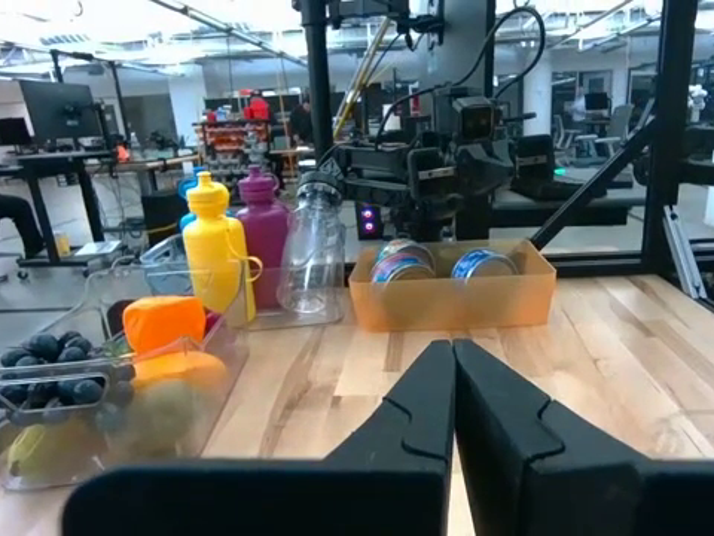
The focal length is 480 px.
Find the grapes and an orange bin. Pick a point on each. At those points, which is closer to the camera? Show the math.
Grapes: at (51, 369), depth: about 31.8 cm
Orange bin: at (448, 298), depth: about 58.0 cm
Depths: 31.8 < 58.0
Closer to the camera: grapes
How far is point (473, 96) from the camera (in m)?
0.643
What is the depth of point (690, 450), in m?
0.360
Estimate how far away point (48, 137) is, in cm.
380.8
